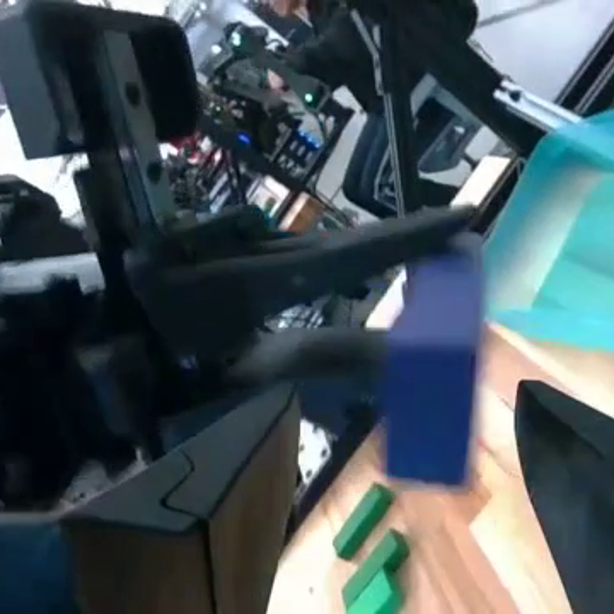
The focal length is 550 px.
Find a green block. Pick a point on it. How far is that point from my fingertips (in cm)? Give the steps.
Where the fingertips would meet: at (414, 408), depth ≈ 11.0 cm
Green block: at (369, 512), depth ≈ 51.8 cm
Ahead = object depth - fingertip depth = 51.8 - 11.0 = 40.8 cm
Right of the fingertips ≈ -0.5 cm
Down from the fingertips ≈ 16.9 cm
Distance = sqrt(ahead^2 + right^2 + down^2) = sqrt(40.8^2 + (-0.5)^2 + 16.9^2) = 44.2 cm
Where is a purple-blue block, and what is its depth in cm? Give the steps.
Pixel: (434, 338)
Edges: (388, 352), (476, 361)
Apparent size = sqrt((476 - 388)^2 + (361 - 352)^2) = 88 px
True size ≈ 1.4 cm
Depth = focal length * true size / apparent size = 550 * 1.4 / 88 = 8.8 cm
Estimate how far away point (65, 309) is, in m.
0.14
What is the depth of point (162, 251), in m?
0.14
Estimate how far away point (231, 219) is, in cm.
15.7
